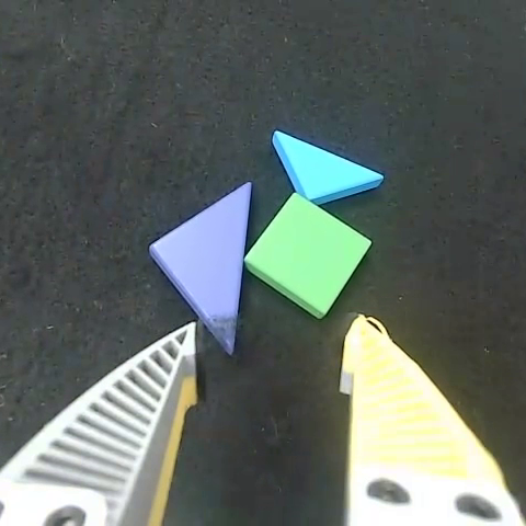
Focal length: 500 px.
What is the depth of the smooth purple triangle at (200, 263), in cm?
17.8
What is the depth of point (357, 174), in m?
0.20
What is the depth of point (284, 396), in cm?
17.0
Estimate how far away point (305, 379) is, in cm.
17.2
